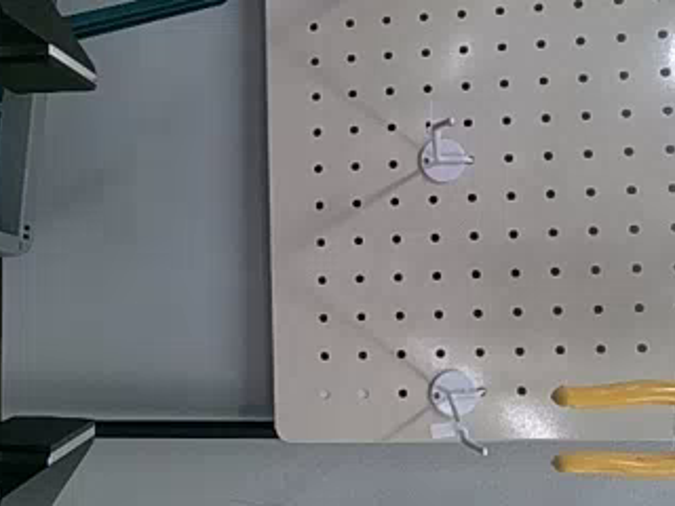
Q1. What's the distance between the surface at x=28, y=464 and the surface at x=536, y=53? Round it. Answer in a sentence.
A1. Going straight from the surface at x=28, y=464 to the surface at x=536, y=53 covers 39 cm.

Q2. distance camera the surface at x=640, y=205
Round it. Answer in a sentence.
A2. The estimated depth of the surface at x=640, y=205 from the camera is 34 cm.

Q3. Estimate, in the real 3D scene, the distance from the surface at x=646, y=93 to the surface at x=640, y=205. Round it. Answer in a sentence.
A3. In the real scene, the surface at x=646, y=93 and the surface at x=640, y=205 are separated by 8 cm, point to point.

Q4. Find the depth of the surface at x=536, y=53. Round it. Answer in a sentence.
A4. Seen from the camera, the surface at x=536, y=53 lies at a depth of 35 cm.

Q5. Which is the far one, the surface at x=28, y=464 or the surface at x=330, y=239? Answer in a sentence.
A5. In this photo, of the surface at x=28, y=464 and the surface at x=330, y=239, the more distant one is the surface at x=330, y=239.

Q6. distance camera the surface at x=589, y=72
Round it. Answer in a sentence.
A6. Relative to the camera, the surface at x=589, y=72 sits at a depth of 35 cm.

